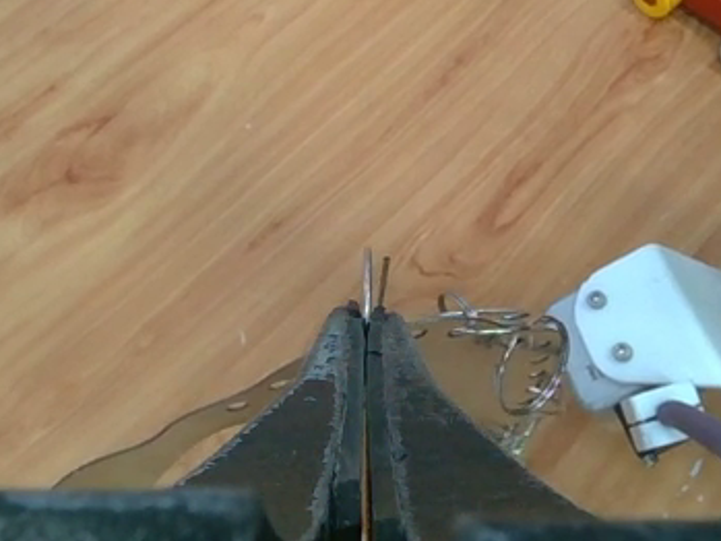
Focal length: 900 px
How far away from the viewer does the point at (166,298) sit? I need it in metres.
0.457 metres, roughly.

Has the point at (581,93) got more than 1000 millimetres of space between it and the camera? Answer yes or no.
No.

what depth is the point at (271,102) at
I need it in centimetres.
Around 50.5 centimetres.

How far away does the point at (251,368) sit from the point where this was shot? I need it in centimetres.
About 43.7 centimetres from the camera.

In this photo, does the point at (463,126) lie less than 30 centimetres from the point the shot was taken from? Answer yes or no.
No.

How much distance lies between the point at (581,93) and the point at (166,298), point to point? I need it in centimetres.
Around 25.1 centimetres.

